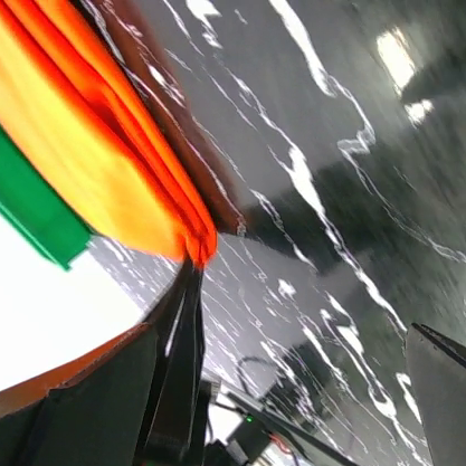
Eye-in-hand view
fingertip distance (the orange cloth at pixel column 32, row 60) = 17.0 cm.
